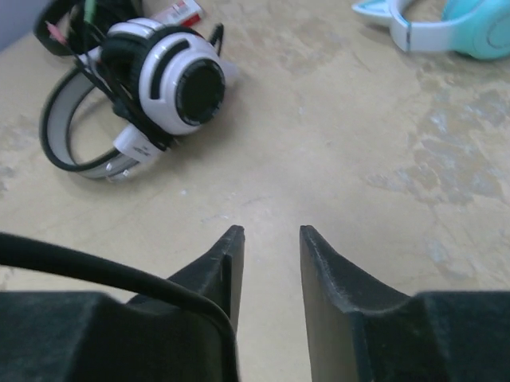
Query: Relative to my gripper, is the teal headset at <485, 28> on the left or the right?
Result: right
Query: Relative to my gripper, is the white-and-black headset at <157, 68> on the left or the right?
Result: left
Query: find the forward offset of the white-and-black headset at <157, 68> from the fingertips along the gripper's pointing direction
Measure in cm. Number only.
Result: 19.6
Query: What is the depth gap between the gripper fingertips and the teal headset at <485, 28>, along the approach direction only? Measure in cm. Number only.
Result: 23.4
